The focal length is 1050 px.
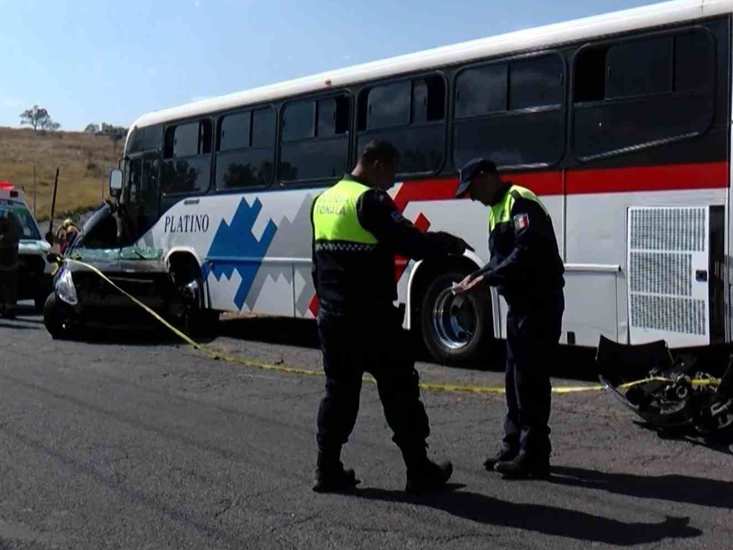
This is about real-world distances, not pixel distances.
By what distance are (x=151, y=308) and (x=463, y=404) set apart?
20.3 feet

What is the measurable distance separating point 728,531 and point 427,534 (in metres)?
1.44

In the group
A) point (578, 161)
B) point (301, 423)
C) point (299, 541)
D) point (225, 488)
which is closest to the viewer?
point (299, 541)

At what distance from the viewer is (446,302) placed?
1072 cm

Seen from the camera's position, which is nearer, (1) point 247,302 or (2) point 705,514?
(2) point 705,514

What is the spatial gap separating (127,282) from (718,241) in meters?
7.94

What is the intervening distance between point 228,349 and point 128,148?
4.64m

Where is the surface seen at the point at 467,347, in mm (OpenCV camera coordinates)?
(985, 711, 10432)

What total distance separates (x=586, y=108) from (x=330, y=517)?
526 cm

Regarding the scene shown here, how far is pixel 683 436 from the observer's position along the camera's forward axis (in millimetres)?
7293

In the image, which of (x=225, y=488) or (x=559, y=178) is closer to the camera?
(x=225, y=488)

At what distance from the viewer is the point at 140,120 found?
15.9 meters

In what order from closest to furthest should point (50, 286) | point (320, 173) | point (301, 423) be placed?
point (301, 423), point (320, 173), point (50, 286)

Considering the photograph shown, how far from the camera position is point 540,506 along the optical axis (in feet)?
18.2

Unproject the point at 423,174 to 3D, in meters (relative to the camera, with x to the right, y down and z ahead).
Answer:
(0.58, -1.02, 10.86)

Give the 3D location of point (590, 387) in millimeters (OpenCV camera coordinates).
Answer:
(1957, 983, 9368)

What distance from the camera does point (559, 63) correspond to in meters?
9.54

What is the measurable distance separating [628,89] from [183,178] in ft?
24.6

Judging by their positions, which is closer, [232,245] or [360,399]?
[360,399]

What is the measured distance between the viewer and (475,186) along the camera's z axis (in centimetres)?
617

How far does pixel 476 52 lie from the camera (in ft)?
33.7

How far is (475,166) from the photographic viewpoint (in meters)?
6.14

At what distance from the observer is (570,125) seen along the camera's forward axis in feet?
31.0
